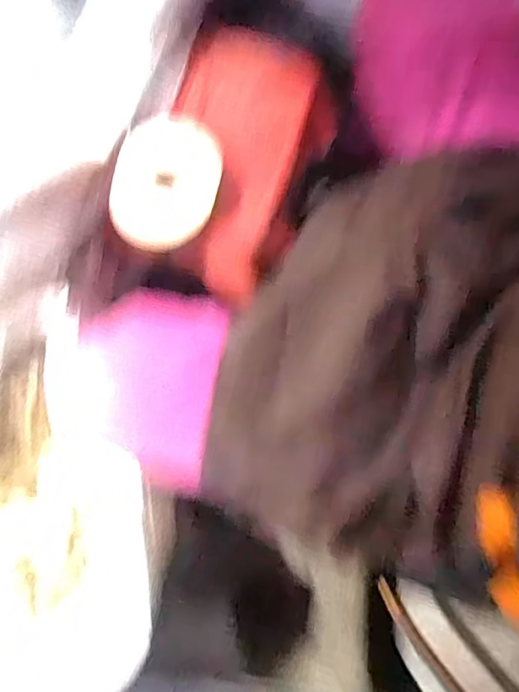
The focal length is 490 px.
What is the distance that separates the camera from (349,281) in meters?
0.42

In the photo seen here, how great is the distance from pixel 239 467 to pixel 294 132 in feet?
1.06

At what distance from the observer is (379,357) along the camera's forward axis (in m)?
0.40

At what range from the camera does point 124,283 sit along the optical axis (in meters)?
0.55

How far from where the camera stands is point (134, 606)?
0.43 meters

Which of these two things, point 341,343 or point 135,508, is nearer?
point 341,343

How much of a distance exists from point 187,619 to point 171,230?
0.42 metres

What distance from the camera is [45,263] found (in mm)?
430

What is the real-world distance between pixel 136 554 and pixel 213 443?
151 millimetres

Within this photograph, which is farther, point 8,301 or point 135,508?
point 135,508

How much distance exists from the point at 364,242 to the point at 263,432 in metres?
0.18

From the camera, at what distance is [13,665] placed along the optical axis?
16.84 inches

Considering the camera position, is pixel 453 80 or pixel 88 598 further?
pixel 88 598

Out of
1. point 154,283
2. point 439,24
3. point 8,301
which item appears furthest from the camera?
point 154,283

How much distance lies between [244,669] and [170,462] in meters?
0.31

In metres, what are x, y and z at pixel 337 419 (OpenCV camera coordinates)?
(0.063, 0.055, 0.394)

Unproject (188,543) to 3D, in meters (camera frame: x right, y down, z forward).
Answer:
(-0.084, 0.230, 0.617)

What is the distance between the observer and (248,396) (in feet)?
1.30

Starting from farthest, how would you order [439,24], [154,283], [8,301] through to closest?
1. [154,283]
2. [8,301]
3. [439,24]

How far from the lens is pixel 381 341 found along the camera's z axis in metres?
0.41

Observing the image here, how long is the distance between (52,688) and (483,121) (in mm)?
588

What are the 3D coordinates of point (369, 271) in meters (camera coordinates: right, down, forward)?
(0.097, -0.068, 0.421)

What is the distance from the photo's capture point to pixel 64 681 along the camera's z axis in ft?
1.36
